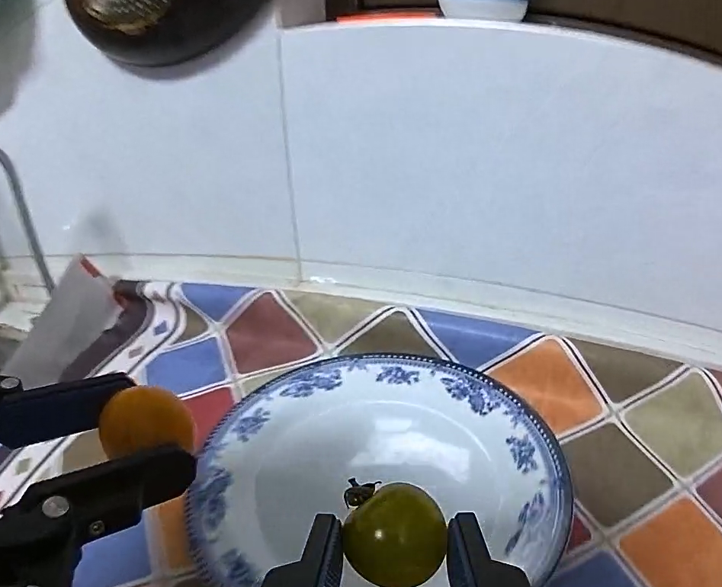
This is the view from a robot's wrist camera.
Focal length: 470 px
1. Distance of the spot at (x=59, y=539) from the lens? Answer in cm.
About 8.0 cm.
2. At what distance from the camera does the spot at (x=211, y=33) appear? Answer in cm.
About 29.6 cm.
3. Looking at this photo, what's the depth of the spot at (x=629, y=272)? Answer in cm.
About 29.3 cm.
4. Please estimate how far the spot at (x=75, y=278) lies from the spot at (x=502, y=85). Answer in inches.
About 15.4 in.
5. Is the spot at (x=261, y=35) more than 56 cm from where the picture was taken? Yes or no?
No.
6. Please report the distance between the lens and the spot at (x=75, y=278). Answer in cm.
About 39.2 cm.
